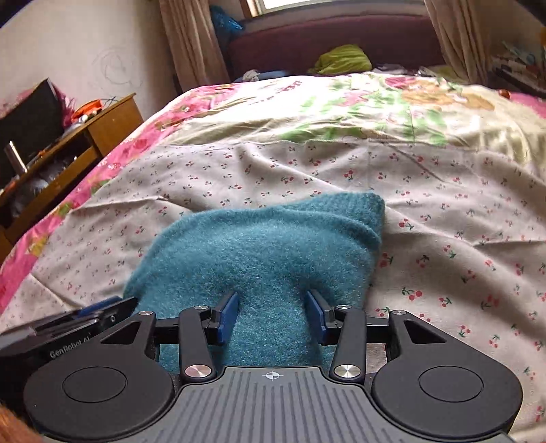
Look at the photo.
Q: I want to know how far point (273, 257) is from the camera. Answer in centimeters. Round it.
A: 17 cm
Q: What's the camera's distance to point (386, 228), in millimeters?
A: 231 mm
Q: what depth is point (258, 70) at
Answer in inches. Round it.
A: 68 in
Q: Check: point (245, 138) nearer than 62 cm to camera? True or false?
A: true
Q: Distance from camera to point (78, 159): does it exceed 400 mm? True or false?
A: true
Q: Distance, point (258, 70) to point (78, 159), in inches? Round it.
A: 59 in
